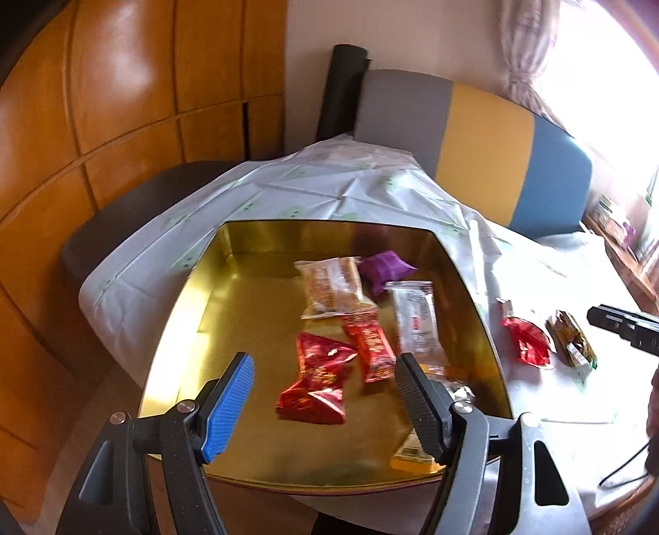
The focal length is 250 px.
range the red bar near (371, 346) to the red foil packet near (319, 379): 5.2 cm.
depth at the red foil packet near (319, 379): 19.2 cm.
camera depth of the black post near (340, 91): 87.4 cm.
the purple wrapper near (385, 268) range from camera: 26.7 cm.
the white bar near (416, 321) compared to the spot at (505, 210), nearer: The white bar near (416, 321).
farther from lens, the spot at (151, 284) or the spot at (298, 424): The spot at (151, 284).
